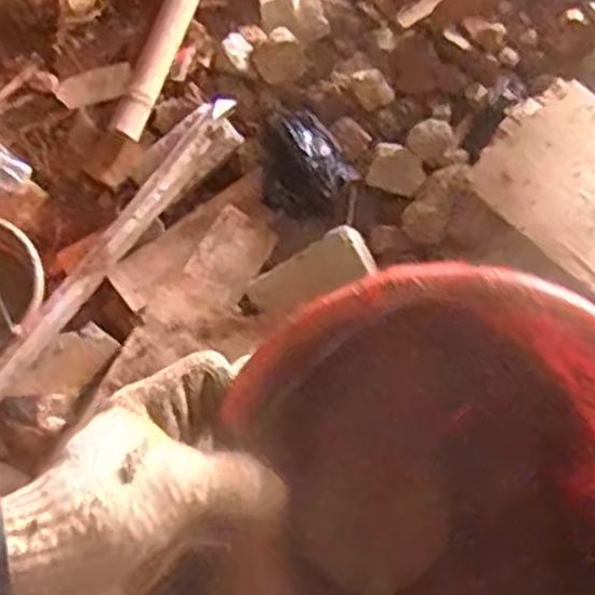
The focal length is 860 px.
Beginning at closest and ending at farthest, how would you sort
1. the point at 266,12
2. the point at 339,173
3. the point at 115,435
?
the point at 115,435 < the point at 339,173 < the point at 266,12

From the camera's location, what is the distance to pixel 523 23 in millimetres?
1665

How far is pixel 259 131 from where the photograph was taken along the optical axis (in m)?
1.677

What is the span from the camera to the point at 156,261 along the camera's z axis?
154.2 cm

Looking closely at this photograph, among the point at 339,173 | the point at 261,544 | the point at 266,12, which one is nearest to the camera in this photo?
the point at 261,544

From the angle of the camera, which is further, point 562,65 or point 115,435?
point 562,65

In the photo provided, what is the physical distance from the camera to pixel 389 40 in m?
1.677

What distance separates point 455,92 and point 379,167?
230 millimetres

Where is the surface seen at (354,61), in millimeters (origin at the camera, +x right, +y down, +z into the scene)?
(111, -463, 1675)

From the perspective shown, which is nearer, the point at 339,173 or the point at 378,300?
the point at 378,300

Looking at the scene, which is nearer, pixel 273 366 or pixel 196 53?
pixel 273 366

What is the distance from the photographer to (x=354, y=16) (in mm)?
1691

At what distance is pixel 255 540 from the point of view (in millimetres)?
1349

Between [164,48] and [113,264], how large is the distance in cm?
46.2

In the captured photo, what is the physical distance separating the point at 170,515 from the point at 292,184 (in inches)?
46.35

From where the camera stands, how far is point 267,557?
1.343 meters

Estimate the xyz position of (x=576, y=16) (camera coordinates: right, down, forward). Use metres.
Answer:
(0.530, -0.535, 1.643)

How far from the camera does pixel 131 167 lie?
1596 mm

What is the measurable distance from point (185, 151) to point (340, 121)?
1.006 feet

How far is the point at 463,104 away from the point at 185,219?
0.558 m

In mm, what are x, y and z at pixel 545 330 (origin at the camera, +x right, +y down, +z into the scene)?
(146, 19, 509)

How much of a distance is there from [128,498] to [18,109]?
4.714 ft

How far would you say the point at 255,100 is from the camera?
167.7 cm
